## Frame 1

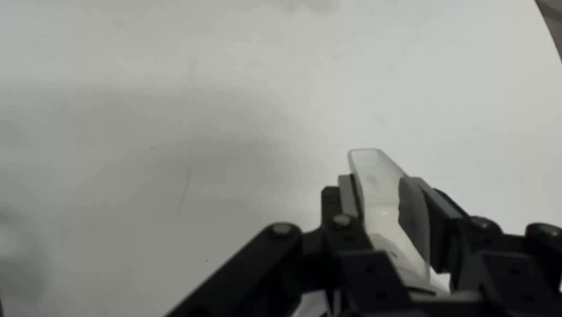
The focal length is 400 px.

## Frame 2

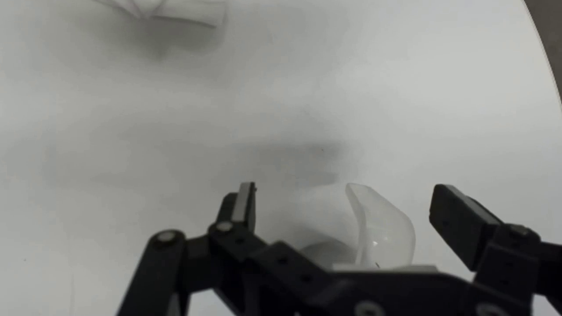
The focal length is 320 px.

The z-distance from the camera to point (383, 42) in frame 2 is 234 mm.
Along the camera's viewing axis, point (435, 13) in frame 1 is 390 mm out.
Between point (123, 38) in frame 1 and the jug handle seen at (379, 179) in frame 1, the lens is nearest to the jug handle seen at (379, 179) in frame 1.
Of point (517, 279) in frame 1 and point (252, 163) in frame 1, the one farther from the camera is point (252, 163) in frame 1.
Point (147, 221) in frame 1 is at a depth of 329 mm.
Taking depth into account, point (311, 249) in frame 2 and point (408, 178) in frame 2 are 89 mm apart.
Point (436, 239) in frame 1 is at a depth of 142 mm.
